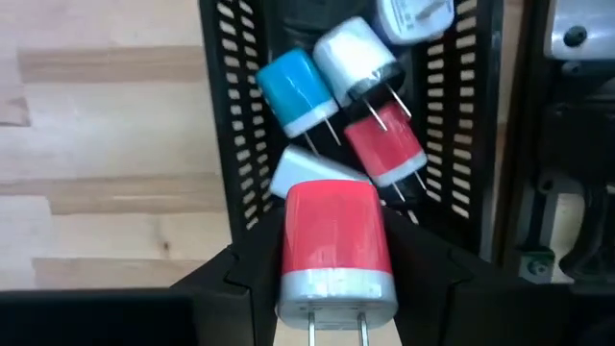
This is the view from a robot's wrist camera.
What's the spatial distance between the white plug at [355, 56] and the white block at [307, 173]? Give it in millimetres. around 58 mm
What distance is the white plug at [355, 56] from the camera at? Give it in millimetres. around 136 mm
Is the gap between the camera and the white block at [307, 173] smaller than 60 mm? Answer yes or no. no
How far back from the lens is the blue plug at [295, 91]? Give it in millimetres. around 146 mm
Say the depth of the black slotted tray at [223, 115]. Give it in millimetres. around 130 mm
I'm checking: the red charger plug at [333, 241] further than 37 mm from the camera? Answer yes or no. yes
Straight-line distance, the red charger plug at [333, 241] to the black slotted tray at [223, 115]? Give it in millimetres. around 77 mm
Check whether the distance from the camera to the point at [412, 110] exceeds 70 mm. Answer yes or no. yes
